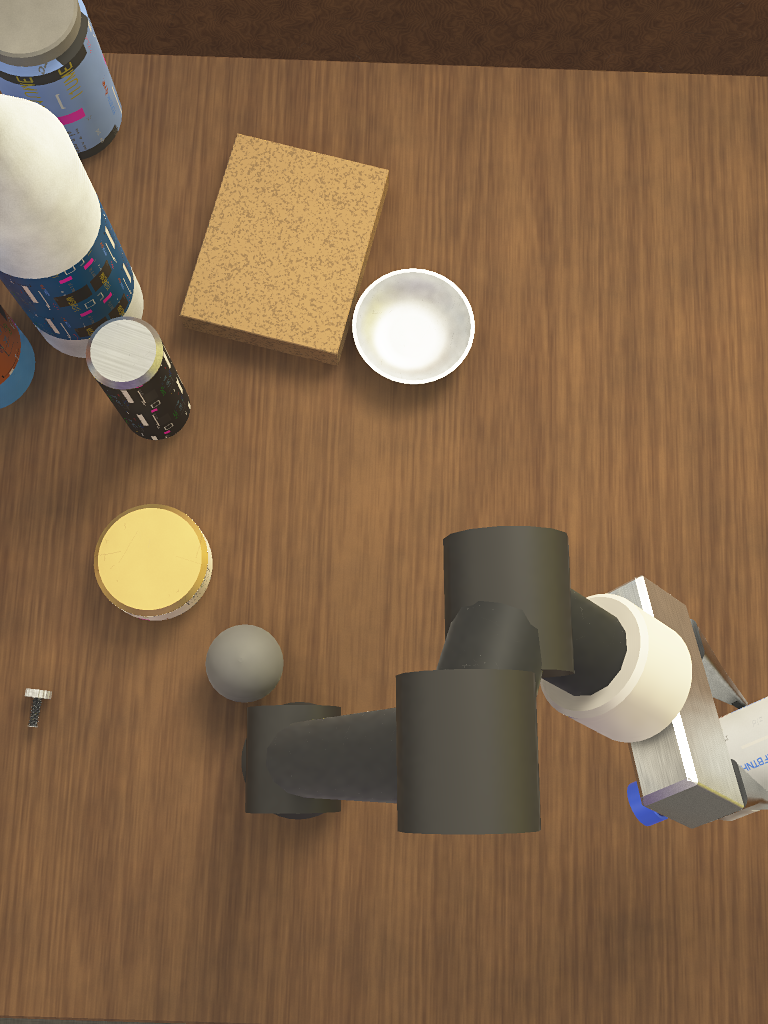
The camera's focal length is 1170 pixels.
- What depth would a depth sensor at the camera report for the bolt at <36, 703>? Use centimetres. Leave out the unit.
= 87.0
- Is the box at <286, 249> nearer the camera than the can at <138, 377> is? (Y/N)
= N
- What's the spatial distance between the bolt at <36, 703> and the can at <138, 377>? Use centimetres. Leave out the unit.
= 26.1
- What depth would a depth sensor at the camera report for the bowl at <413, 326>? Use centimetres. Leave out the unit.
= 94.6
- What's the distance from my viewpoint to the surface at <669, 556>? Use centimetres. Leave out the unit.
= 91.2
